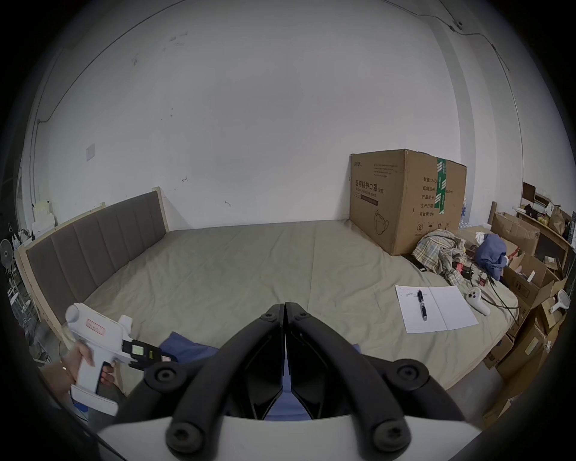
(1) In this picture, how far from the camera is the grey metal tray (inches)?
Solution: no grey metal tray visible
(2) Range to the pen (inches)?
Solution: 15.8 in
